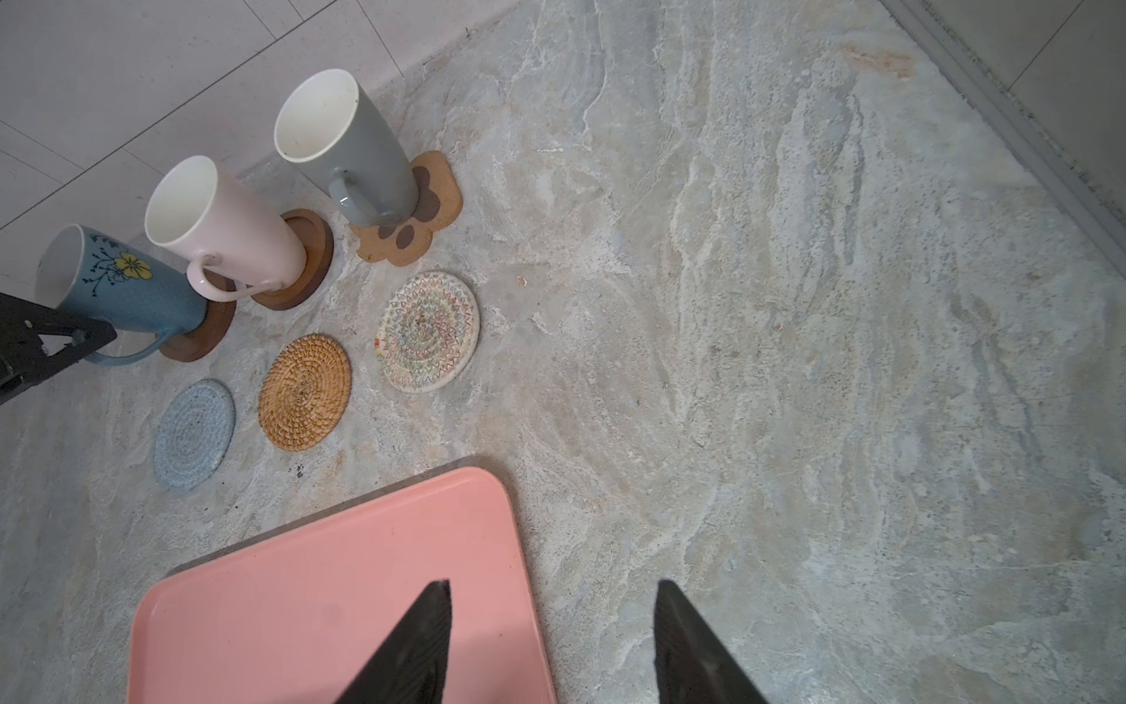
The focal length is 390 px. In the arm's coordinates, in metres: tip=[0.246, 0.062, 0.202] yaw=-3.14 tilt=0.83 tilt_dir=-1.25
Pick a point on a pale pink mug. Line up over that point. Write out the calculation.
Pale pink mug: pixel (209, 218)
Spot straight below the gripper: (628, 545)
Error right in the image ≈ -0.305 m
Error up in the image ≈ 0.233 m
Image right, in the arm's axes = (cos(yaw), sin(yaw)) = (cos(-3.14), sin(-3.14)) = (-1.000, -0.002)
Image up, in the arm's axes = (-sin(yaw), cos(yaw)) = (0.002, -1.000)
Move = error right × image right + error up × image up = -0.305 × (-1.000, -0.002) + 0.233 × (0.002, -1.000) = (0.305, -0.232) m
New position = tip + move = (0.246, 0.062) + (0.305, -0.232) = (0.551, -0.170) m
Distance to move = √(0.305² + (-0.232)²) = 0.383 m
Lined up before the move (within 0.02 m)? 0.383 ≥ 0.02, so no
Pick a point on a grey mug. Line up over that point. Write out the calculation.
Grey mug: pixel (349, 150)
Spot straight below the gripper: (628, 545)
Error right in the image ≈ -0.181 m
Error up in the image ≈ 0.268 m
Image right, in the arm's axes = (cos(yaw), sin(yaw)) = (cos(-3.14), sin(-3.14)) = (-1.000, -0.002)
Image up, in the arm's axes = (-sin(yaw), cos(yaw)) = (0.002, -1.000)
Move = error right × image right + error up × image up = -0.181 × (-1.000, -0.002) + 0.268 × (0.002, -1.000) = (0.182, -0.268) m
New position = tip + move = (0.246, 0.062) + (0.182, -0.268) = (0.428, -0.206) m
Distance to move = √(0.182² + (-0.268)²) = 0.324 m
Lined up before the move (within 0.02 m)? 0.324 ≥ 0.02, so no
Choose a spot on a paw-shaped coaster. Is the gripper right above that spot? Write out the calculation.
Paw-shaped coaster: pixel (400, 243)
Spot straight below the gripper: (628, 545)
Error right in the image ≈ -0.202 m
Error up in the image ≈ 0.257 m
Image right, in the arm's axes = (cos(yaw), sin(yaw)) = (cos(-3.14), sin(-3.14)) = (-1.000, -0.002)
Image up, in the arm's axes = (-sin(yaw), cos(yaw)) = (0.002, -1.000)
Move = error right × image right + error up × image up = -0.202 × (-1.000, -0.002) + 0.257 × (0.002, -1.000) = (0.203, -0.257) m
New position = tip + move = (0.246, 0.062) + (0.203, -0.257) = (0.449, -0.195) m
Distance to move = √(0.203² + (-0.257)²) = 0.328 m
Lined up (within 0.02 m)? 0.328 ≥ 0.02, so no
